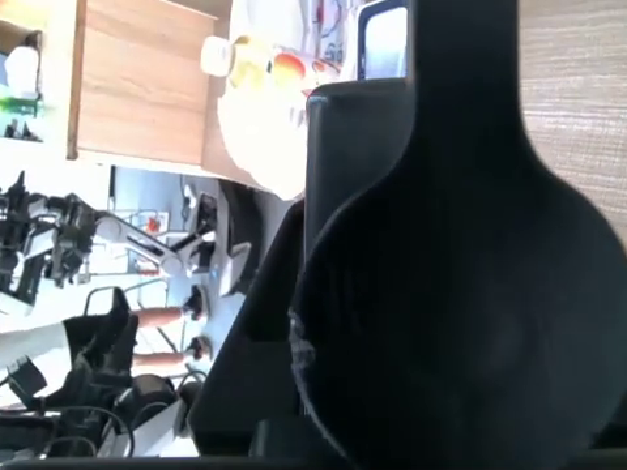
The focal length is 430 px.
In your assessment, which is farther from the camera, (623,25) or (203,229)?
(203,229)

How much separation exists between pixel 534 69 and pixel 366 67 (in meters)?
0.164

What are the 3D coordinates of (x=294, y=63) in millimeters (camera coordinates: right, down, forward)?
(-21, -198, 494)

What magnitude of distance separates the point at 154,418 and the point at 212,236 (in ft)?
5.615

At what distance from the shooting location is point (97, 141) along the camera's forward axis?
0.889 metres

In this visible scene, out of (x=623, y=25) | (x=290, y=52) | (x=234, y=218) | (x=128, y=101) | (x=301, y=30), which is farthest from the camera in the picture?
(x=234, y=218)

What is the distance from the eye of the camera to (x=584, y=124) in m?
0.305

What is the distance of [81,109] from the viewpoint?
0.858 metres

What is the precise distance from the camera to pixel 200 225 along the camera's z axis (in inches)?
91.82

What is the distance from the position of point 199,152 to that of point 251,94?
538 mm

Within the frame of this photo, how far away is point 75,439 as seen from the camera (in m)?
0.515

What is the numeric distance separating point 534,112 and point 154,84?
794 millimetres

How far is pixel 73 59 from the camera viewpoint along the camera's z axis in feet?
2.732

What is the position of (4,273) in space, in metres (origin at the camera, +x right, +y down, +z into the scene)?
(-1.122, 0.141, 1.639)

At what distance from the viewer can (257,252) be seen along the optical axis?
2.178 meters

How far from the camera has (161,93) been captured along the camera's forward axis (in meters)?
0.922

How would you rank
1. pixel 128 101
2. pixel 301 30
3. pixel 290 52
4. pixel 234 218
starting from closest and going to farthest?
pixel 290 52 → pixel 301 30 → pixel 128 101 → pixel 234 218

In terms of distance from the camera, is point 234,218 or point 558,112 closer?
point 558,112

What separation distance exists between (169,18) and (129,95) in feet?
0.576

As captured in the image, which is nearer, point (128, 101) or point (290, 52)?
point (290, 52)

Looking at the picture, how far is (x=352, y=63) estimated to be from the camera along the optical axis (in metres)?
0.493

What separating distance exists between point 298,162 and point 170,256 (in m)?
1.702

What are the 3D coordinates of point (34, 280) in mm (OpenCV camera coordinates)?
(-1043, 169, 1682)
